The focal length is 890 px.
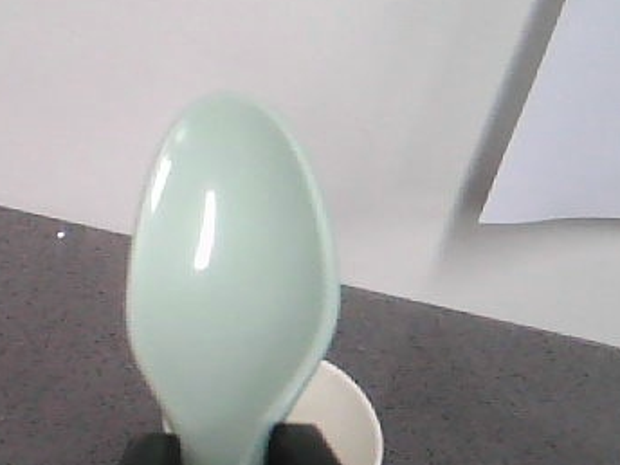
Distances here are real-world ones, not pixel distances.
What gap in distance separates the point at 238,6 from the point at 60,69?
0.430ft

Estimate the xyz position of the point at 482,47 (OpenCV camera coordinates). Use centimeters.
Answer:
(10.5, -11.4, 57.4)

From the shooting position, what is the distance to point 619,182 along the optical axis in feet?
1.950

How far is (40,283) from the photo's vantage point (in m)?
0.587

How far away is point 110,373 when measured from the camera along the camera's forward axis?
1.738ft

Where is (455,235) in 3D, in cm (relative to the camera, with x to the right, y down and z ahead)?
(10.3, 0.2, 65.4)

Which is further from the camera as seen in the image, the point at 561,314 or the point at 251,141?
the point at 561,314

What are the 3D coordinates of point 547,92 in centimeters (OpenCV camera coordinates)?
(13.3, -7.9, 52.7)

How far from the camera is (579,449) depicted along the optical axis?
550 mm

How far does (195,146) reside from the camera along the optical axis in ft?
0.419

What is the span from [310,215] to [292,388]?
25mm

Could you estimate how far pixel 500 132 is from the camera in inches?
23.67

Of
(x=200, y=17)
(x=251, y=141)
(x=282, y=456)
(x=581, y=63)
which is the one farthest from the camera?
(x=200, y=17)

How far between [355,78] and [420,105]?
0.152 feet

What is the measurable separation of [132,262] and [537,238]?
22.13 inches

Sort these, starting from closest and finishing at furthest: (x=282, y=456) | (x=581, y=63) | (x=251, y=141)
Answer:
1. (x=282, y=456)
2. (x=251, y=141)
3. (x=581, y=63)

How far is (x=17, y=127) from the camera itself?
625 mm

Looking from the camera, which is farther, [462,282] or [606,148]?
[462,282]

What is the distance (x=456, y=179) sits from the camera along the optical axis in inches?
24.74

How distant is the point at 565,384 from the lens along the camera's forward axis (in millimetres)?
594

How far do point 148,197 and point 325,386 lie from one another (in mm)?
272

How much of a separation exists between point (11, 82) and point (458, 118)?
0.303 m

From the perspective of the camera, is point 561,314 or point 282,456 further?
point 561,314
